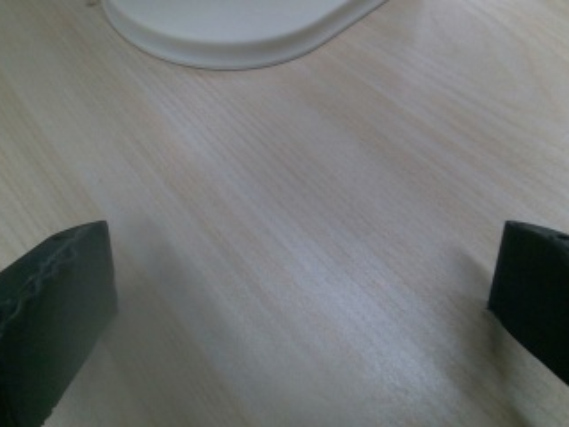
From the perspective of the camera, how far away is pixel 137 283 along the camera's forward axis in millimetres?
102

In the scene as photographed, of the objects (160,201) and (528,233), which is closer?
(528,233)

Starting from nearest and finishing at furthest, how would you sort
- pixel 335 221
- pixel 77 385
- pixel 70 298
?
pixel 70 298 → pixel 77 385 → pixel 335 221

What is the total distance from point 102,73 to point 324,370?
0.404 ft

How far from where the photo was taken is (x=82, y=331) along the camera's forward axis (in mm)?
71

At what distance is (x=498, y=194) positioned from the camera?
0.119 meters

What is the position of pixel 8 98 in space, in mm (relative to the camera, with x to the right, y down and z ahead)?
(-96, -40, 129)

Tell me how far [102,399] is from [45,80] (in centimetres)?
11.0

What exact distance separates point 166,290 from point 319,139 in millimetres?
66

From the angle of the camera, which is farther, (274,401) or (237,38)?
(237,38)

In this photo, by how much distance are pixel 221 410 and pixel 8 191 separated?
90 mm

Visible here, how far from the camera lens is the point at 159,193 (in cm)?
11.5

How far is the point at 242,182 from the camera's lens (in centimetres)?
11.7

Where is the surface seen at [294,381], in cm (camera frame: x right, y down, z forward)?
(0.2, 4.0, 9.3)

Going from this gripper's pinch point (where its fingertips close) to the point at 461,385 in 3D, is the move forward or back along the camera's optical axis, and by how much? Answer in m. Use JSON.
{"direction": "back", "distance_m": 0.018}

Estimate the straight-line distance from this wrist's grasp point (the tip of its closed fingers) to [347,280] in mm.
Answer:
19

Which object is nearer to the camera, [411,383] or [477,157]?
[411,383]

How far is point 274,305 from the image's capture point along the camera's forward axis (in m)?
0.101

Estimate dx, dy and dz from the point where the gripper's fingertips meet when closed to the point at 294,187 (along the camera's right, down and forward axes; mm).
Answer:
(-1, -14, 5)

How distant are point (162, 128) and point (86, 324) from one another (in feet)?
0.237

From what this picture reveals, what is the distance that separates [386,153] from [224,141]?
0.052 metres

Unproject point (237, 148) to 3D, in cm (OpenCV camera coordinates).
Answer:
(-1.5, -2.1, 12.3)

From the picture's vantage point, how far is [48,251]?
0.215ft

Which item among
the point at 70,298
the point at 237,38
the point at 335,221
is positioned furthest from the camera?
the point at 237,38

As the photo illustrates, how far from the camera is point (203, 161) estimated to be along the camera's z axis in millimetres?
120

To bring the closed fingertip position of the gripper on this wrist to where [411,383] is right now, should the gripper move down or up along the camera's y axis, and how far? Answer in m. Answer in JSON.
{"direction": "down", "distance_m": 0.034}

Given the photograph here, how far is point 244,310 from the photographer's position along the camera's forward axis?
0.100 meters
